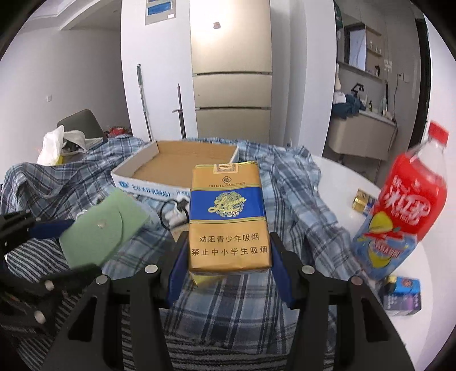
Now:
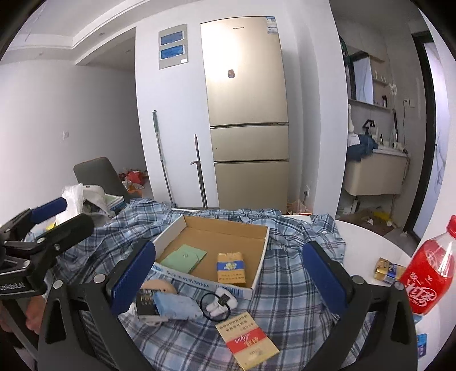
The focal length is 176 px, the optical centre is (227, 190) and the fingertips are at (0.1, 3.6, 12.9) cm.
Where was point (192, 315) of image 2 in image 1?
[148, 222]
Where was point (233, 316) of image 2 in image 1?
[190, 221]
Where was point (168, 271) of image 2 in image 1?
[133, 185]
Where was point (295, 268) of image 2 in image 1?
[264, 184]
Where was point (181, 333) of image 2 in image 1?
[136, 242]
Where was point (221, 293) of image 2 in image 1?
[180, 198]
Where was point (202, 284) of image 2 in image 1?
[165, 194]
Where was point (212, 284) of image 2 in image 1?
[173, 191]
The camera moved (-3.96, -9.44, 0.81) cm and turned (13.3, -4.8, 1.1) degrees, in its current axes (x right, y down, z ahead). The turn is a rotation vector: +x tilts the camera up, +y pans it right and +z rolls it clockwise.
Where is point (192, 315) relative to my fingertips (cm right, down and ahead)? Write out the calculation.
Same point in image 1: (148, 222)
Lens distortion: too large to triangulate
Depth: about 21.6 cm
Right of the camera: about -5.4 cm
Down from the camera: about 19.2 cm
From the fingertips = (right, down, depth) - fingertips = (-5.4, 19.2, 21.6) - (0.1, 3.6, 12.9) = (-5.5, 15.6, 8.7) cm
Would the fingertips close on that exact spot? no
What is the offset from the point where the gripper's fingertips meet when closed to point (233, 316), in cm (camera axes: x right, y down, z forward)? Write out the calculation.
Same point in image 1: (190, 221)
Lens distortion: too large to triangulate
Depth: about 23.8 cm
Right of the camera: about 1.0 cm
Down from the camera: about 20.9 cm
From the fingertips = (right, down, depth) - fingertips = (1.0, 20.9, 23.8) - (0.1, 3.6, 12.9) = (0.9, 17.3, 10.9) cm
Would the fingertips close on that exact spot? no
